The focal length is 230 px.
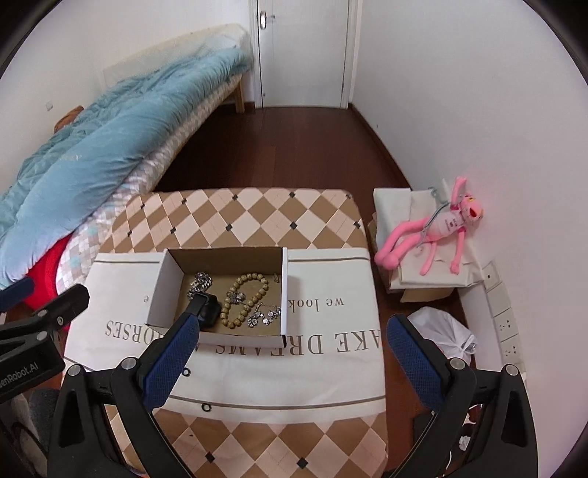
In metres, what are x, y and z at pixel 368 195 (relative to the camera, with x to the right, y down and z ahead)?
(0.414, -0.300, 1.165)

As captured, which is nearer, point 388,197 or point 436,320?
point 436,320

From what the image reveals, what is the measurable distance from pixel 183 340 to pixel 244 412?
0.22 metres

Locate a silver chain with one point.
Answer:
(201,283)

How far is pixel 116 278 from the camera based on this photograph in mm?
341

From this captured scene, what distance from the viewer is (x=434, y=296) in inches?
26.79

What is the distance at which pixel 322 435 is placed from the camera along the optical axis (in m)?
0.21

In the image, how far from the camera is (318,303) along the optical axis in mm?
327

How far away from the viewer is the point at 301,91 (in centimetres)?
180.8

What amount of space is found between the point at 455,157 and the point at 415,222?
13.07 inches

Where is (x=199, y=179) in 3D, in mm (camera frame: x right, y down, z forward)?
(-554, -424, 1233)

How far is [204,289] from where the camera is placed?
332 mm

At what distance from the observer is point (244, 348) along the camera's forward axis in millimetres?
286

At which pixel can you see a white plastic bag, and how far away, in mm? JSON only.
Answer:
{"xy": [441, 332], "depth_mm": 565}

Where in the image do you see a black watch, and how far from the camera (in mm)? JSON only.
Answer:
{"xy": [212, 311], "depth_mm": 292}

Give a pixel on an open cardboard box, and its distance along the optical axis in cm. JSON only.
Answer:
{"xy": [162, 291], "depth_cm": 27.8}

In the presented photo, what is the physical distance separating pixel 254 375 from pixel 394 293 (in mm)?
694

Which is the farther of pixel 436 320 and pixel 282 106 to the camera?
pixel 282 106

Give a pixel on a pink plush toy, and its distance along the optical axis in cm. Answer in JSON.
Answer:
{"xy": [438, 230], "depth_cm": 66.4}

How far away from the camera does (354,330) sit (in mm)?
302

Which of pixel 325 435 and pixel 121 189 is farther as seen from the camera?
pixel 121 189

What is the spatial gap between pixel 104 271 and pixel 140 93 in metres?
1.57

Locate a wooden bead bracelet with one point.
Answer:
(246,299)
